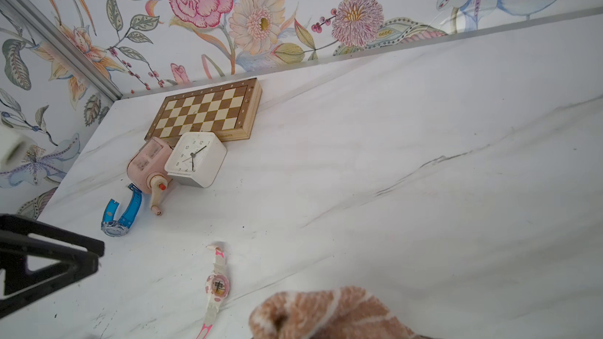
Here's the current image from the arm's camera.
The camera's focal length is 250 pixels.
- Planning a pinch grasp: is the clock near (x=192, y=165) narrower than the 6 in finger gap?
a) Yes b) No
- a)
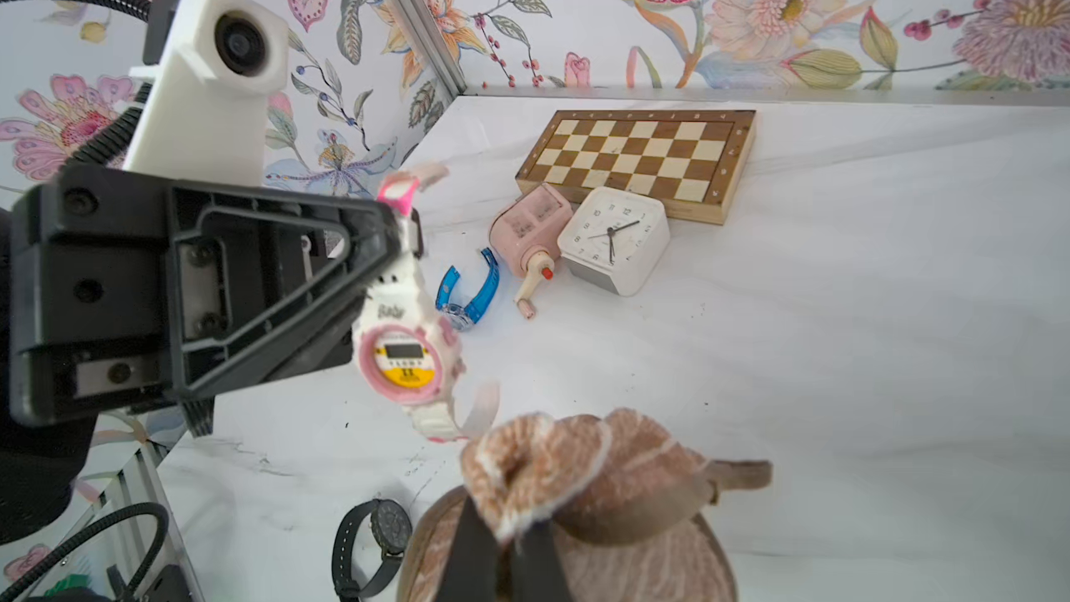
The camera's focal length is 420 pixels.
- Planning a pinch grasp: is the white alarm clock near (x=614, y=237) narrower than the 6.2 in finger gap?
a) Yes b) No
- a)
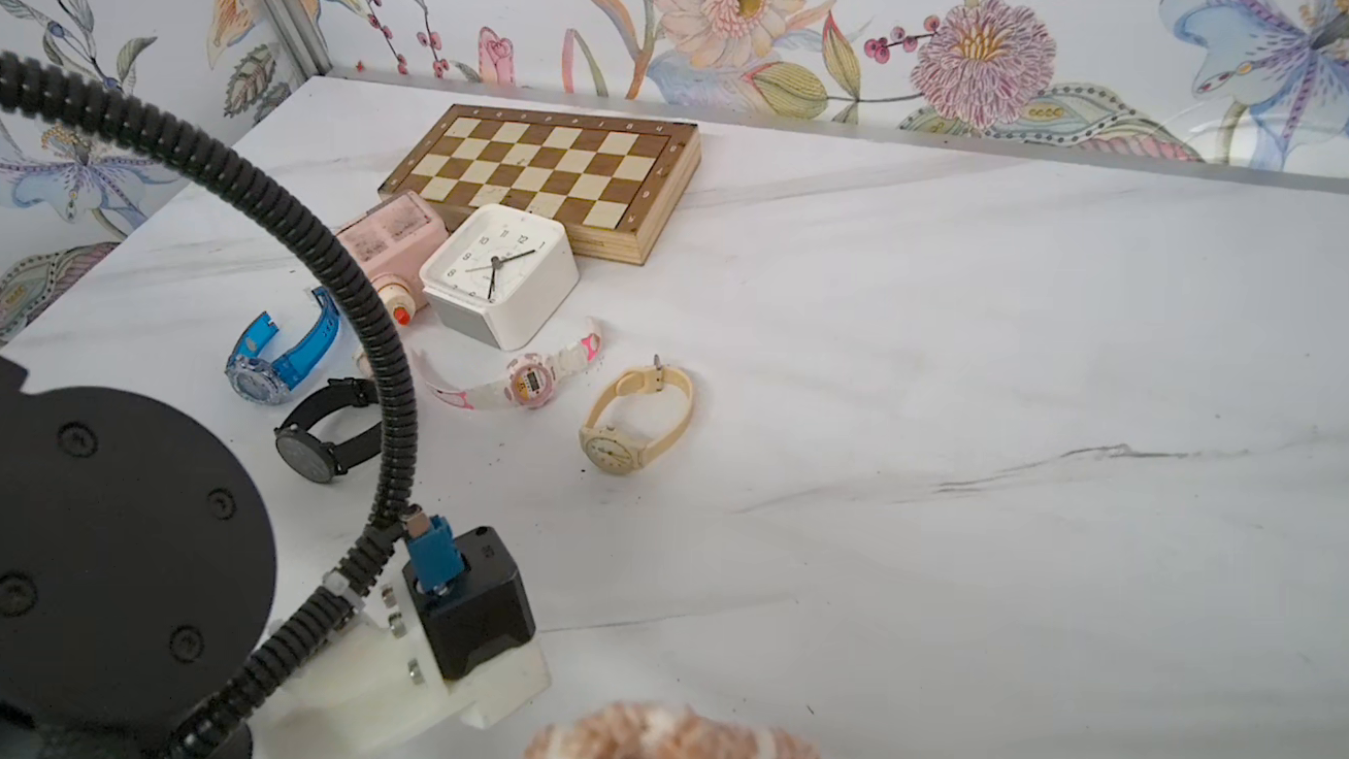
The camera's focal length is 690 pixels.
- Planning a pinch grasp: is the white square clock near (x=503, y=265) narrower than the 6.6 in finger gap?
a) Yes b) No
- a)
